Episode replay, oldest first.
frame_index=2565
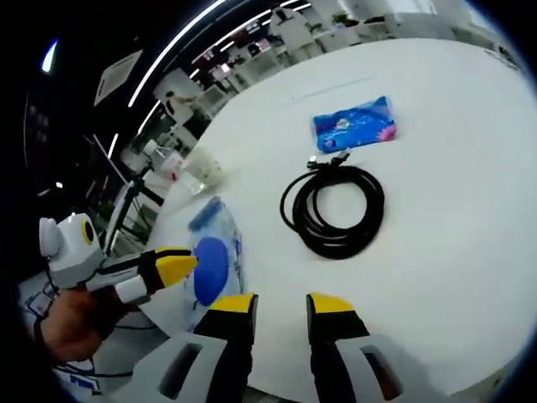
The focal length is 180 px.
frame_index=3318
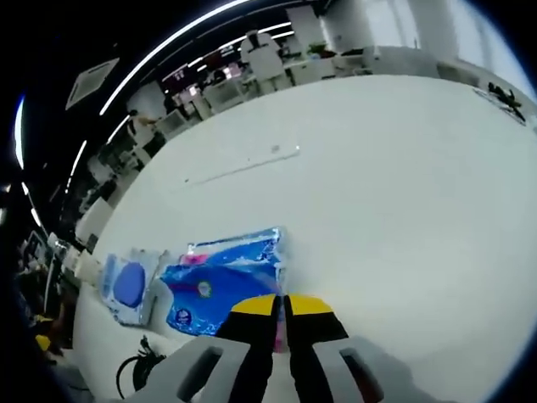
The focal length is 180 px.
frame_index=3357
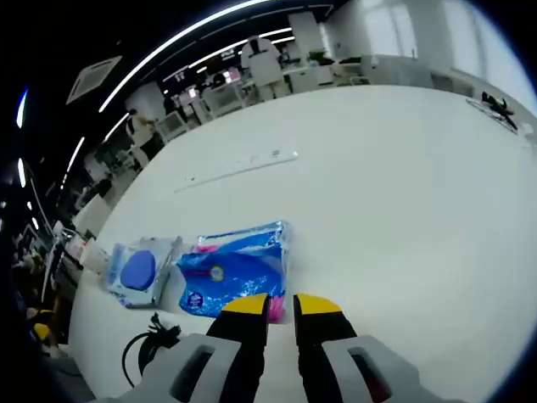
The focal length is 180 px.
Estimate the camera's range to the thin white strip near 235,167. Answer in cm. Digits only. 36.5
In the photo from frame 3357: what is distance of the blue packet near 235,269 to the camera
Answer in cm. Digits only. 17.4
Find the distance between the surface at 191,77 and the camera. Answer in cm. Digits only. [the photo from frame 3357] 243.0
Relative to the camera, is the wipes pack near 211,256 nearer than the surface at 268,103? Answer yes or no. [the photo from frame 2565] yes
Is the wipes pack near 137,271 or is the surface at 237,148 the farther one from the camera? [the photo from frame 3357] surface at 237,148
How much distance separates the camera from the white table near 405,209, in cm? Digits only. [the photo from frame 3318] 14.2
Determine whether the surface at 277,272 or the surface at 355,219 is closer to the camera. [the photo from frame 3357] surface at 277,272
